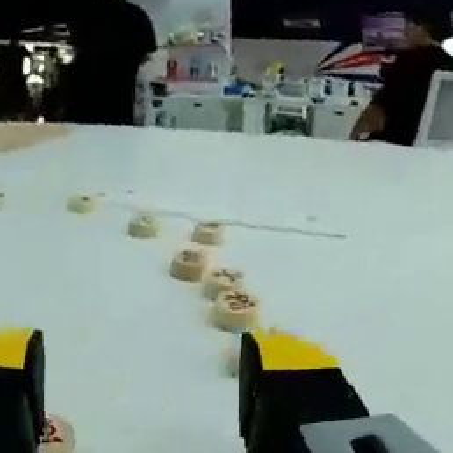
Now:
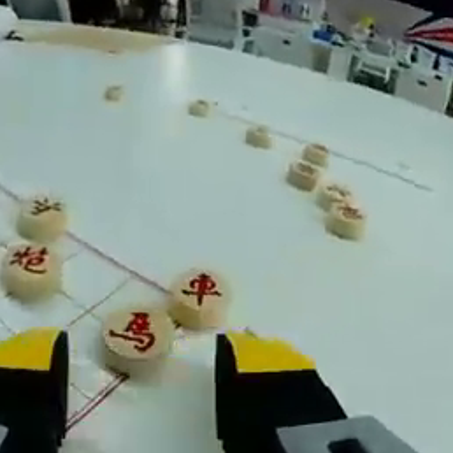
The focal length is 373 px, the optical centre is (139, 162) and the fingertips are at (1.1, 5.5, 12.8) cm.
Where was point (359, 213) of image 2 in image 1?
[250, 300]
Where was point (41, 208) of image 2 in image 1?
out of view
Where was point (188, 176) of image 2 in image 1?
[58, 289]
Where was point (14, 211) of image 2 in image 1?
out of view
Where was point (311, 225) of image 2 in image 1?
[195, 324]
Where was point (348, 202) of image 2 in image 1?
[238, 288]
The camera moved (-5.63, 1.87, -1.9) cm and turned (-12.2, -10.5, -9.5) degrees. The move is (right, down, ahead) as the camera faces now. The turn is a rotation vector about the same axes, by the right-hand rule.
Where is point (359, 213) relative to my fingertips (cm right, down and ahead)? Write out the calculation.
Match in image 1: (250, 300)
Lens distortion: too large to triangulate
Estimated depth ≈ 21.6 cm
Right of the camera ≈ 14.7 cm
Down from the camera ≈ 3.4 cm
From the fingertips = (right, down, depth) - fingertips = (14.7, 3.4, 21.6) - (1.1, 5.5, 12.8) = (13.6, -2.1, 8.8) cm
Would the fingertips close on that exact spot? no
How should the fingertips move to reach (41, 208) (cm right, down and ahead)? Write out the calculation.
Match in image 1: out of view, so can't triangulate
Estimated depth ≈ 19.4 cm
Right of the camera ≈ -5.3 cm
Down from the camera ≈ 2.4 cm
From the fingertips = (right, down, depth) - fingertips = (-5.3, 2.4, 19.4) - (1.1, 5.5, 12.8) = (-6.4, -3.1, 6.6) cm
Would the fingertips close on that exact spot? no
